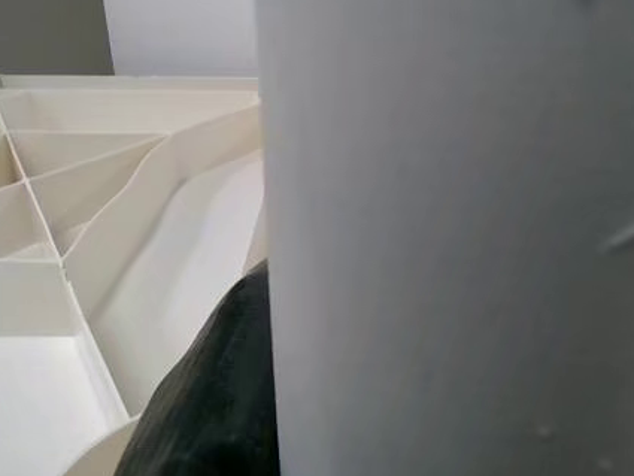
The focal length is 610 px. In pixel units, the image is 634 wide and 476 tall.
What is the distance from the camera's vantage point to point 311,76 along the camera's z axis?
0.054 metres

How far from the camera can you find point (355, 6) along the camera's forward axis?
4.9 centimetres

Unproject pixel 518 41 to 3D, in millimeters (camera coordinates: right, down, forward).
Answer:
(16, -16, 45)

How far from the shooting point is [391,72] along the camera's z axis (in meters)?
0.050

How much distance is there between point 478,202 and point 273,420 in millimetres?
30

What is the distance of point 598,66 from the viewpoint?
4.5 cm

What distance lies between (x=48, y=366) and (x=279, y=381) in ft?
0.694

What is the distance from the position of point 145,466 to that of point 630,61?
2.21 inches

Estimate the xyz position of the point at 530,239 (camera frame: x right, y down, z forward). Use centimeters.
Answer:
(1.9, 0.0, 5.1)

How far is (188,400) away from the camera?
0.212 feet

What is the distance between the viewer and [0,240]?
1.074 feet

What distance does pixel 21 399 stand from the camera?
0.761 ft

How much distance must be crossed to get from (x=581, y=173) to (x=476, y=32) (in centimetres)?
1.5

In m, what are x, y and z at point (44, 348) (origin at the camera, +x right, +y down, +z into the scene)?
(-0.107, 0.043, 0.254)

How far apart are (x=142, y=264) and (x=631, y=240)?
0.296m

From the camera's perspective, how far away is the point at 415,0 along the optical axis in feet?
0.154

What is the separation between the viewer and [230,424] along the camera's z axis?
0.061 metres
